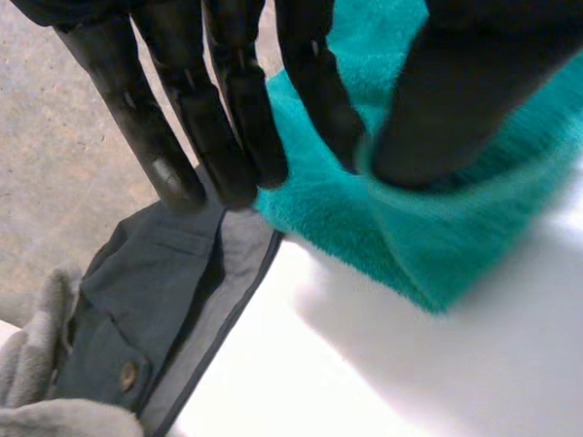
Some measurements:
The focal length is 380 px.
[request] Hey, which is nearer the camera, the spot at pixel 63,293 or the spot at pixel 511,363?
A) the spot at pixel 63,293 B) the spot at pixel 511,363
[reply] B
[request] From where this photo was taken, how far away is the spot at pixel 61,396?
A) 15.0 centimeters B) 21.2 centimeters C) 42.7 centimeters D) 30.1 centimeters
[reply] D
[request] How far from the camera would you say the spot at pixel 65,245 is?
A) 114.0 centimeters B) 60.3 centimeters
[reply] B
[request] Can you tell how far the spot at pixel 16,233 is from the camera?
A) 28.9 centimeters B) 57.3 centimeters
[reply] B
[request] Please tell me the depth of the spot at pixel 21,37 as seen from the camera.
A) 52.7 centimeters B) 32.3 centimeters
[reply] A
[request] I need to know: is the spot at pixel 20,88 over 90 centimeters from the camera?
A) No B) Yes
[reply] A
